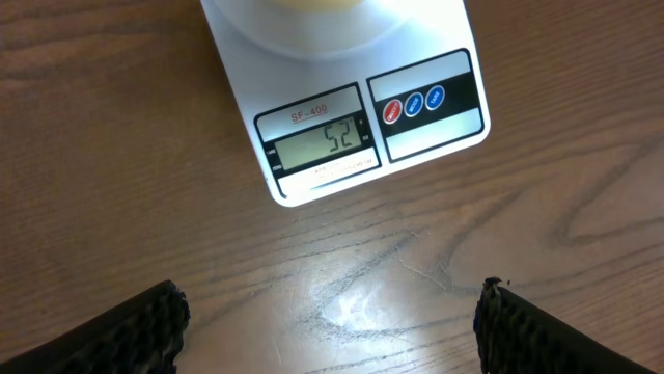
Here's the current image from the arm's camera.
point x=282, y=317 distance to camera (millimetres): 238
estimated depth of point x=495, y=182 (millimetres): 241
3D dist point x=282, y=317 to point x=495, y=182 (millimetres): 180
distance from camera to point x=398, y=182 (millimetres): 235
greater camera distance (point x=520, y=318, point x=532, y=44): point x=532, y=44
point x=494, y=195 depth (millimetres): 242
